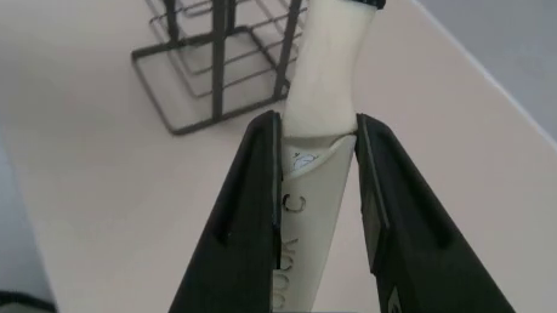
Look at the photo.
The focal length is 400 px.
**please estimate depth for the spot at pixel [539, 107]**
517 mm or so.

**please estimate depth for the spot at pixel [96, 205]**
370 mm or so.

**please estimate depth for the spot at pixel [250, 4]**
575 mm or so.

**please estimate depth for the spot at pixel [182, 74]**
472 mm or so.

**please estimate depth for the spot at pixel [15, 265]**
1037 mm or so.

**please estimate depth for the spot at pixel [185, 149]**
420 mm or so.

